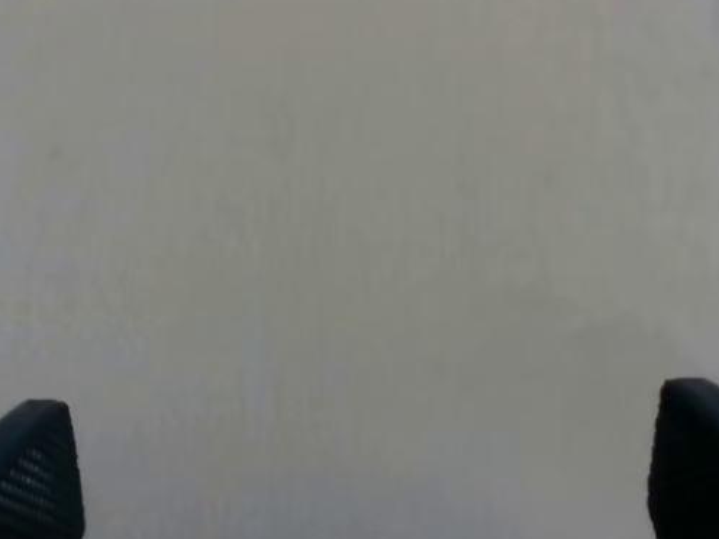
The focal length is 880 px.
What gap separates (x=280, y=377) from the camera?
386 millimetres

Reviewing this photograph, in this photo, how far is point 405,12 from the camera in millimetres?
510

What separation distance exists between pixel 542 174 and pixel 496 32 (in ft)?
0.338

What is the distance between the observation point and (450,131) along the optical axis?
0.463 m

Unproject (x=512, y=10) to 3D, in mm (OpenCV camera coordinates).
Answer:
(88, -150, 513)

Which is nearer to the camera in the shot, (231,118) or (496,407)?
(496,407)

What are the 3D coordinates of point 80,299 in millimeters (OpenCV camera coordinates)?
(-128, 14, 404)

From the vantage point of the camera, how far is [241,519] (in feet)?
1.158

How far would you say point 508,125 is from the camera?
1.530 feet

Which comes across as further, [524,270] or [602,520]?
[524,270]

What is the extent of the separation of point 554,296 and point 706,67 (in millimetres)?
179

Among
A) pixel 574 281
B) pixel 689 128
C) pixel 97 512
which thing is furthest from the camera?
pixel 689 128

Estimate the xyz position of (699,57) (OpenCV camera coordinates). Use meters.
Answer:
(0.188, -0.118, 0.497)

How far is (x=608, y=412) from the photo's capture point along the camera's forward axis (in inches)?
15.05

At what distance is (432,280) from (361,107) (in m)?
0.112

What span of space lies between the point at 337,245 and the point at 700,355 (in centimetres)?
17.0

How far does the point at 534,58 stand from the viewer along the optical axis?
49.3cm

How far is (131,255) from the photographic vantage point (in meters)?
0.417

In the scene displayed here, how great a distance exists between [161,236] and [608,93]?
249mm

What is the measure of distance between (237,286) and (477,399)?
0.121 meters

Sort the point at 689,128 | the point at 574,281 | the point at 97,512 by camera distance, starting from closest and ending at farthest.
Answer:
the point at 97,512 → the point at 574,281 → the point at 689,128

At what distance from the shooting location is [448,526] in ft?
1.163

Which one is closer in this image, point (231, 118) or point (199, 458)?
point (199, 458)
